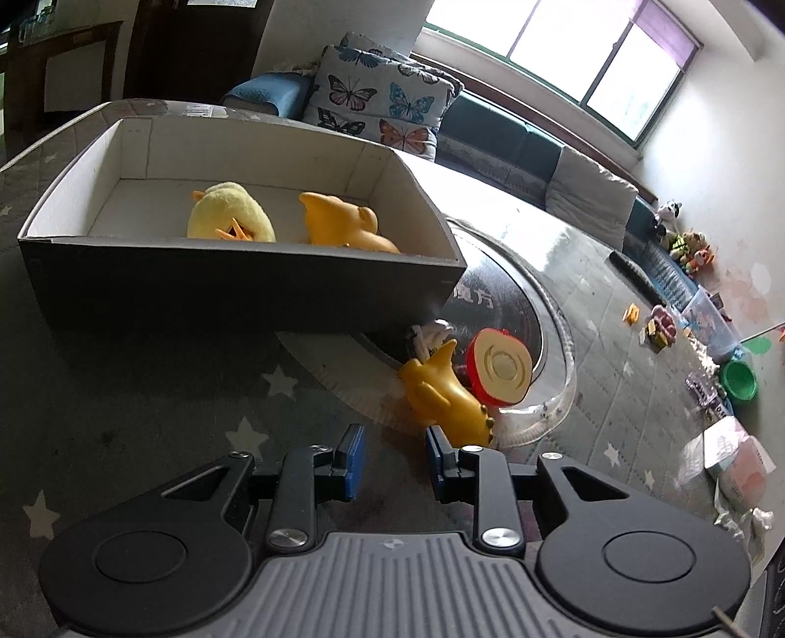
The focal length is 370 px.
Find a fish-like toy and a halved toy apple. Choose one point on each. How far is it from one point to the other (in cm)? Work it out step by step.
Fish-like toy: at (444, 393), depth ~ 20.3 cm
Halved toy apple: at (498, 366), depth ~ 25.3 cm
Difference in the image plane ~ 4.7 cm
Depth difference = 25.3 - 20.3 = 5.0 cm
Distance = sqrt(difference in the image plane**2 + depth difference**2) = sqrt(4.7**2 + 5.0**2) = 6.9 cm
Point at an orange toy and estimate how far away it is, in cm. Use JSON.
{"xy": [344, 226], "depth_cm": 25.2}
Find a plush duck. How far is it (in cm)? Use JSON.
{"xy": [228, 219], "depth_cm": 20.0}
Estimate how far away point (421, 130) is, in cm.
140.2
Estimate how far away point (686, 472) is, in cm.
30.3
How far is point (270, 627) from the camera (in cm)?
3.8
